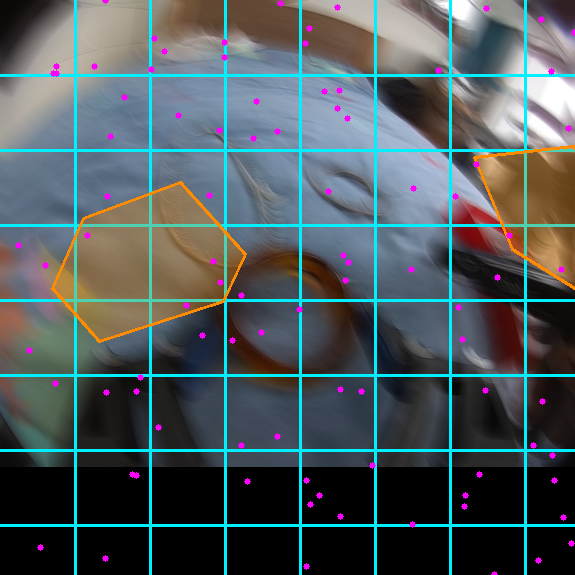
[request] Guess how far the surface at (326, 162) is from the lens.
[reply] The camera is 21.5cm from the surface at (326, 162).
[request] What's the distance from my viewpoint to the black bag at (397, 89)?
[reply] Approximately 115.6cm.
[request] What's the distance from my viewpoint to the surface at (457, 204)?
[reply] 28.9cm from the camera.
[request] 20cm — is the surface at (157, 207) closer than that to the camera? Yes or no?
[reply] Yes.
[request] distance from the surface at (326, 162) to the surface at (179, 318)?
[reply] Roughly 19.3cm.
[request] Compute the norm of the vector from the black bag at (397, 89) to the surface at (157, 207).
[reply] Around 170.8cm, point to point.
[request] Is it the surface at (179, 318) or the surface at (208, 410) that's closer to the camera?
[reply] It looks like the surface at (208, 410) is nearer.
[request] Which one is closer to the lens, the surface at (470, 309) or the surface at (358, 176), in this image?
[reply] That would be the surface at (470, 309).
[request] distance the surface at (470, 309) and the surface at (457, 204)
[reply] Approximately 22.5cm.
